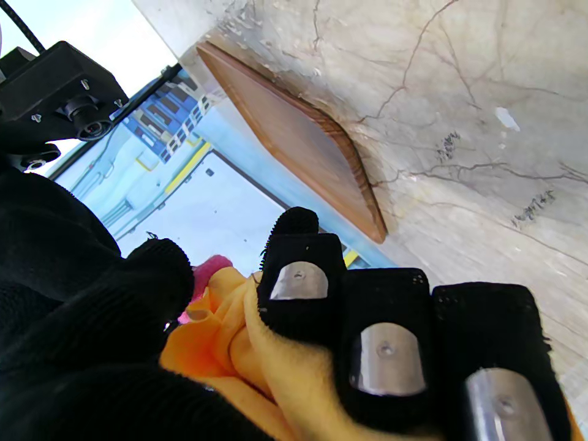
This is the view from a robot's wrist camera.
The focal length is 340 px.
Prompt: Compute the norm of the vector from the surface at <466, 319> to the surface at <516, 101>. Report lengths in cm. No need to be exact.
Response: My estimate is 10 cm.

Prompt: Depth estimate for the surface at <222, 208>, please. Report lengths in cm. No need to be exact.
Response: Around 78 cm.

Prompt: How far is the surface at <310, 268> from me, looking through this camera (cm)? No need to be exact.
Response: Close to 9 cm.

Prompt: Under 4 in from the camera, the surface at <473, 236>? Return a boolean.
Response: False

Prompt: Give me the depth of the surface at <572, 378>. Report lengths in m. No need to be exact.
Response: The surface at <572, 378> sits about 0.27 m away.

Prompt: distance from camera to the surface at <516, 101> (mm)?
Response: Somewhere near 123 mm.

